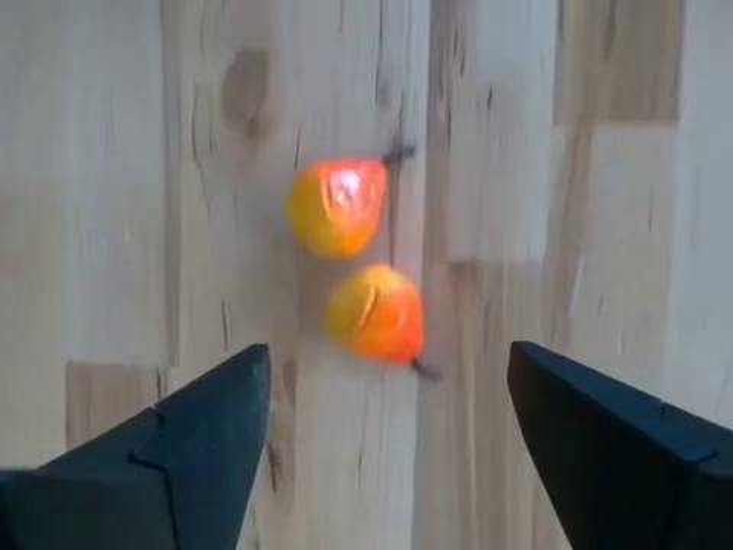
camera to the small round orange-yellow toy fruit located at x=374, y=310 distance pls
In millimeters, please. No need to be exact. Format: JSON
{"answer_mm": 153}
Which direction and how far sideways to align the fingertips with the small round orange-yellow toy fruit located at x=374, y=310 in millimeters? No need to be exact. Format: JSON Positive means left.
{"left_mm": 3}
